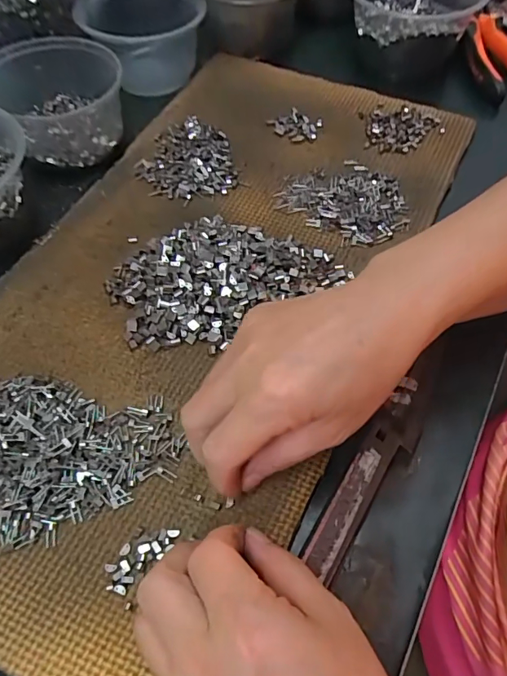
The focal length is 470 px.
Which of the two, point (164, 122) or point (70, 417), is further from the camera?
point (164, 122)

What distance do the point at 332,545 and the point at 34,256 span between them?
11.65 inches

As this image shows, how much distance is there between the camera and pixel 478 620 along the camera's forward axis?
264mm

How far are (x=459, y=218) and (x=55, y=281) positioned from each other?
27.2cm

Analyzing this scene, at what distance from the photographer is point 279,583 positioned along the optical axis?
195 mm

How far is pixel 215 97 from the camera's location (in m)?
0.470

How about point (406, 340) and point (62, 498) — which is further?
point (62, 498)

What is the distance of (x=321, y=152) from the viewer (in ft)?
1.405

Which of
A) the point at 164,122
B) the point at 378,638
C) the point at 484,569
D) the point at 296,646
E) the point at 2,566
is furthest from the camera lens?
the point at 164,122

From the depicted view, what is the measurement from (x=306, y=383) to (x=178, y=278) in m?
0.156

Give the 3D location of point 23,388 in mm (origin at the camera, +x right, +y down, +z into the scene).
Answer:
(-140, 33, 293)

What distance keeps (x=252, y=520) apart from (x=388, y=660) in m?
0.097

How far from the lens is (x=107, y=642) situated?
213mm

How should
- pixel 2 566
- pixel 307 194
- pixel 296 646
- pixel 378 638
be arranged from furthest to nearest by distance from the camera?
pixel 307 194 → pixel 2 566 → pixel 378 638 → pixel 296 646

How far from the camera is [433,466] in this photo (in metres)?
0.266

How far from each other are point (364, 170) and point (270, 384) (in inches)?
10.90

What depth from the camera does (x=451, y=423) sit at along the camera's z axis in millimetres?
285

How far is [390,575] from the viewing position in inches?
9.09

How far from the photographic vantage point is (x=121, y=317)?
0.330 m

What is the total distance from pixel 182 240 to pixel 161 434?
14.6 centimetres

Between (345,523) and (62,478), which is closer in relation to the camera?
(345,523)

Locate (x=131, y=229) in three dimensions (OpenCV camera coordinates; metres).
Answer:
(-0.093, -0.081, 0.385)

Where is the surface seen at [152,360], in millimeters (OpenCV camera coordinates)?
(-65, 17, 309)
